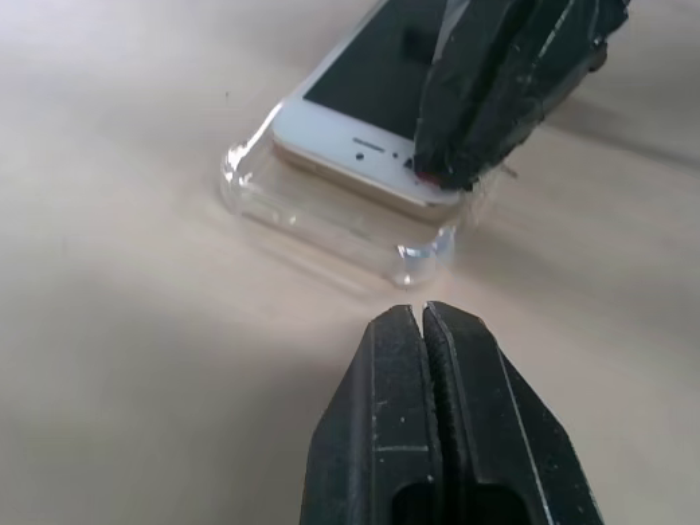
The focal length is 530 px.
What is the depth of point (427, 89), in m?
0.110
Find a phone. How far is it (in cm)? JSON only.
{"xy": [345, 126], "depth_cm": 12.8}
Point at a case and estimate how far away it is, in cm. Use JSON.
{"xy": [405, 247], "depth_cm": 11.7}
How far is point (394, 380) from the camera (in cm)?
6.8
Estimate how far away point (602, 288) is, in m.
0.118
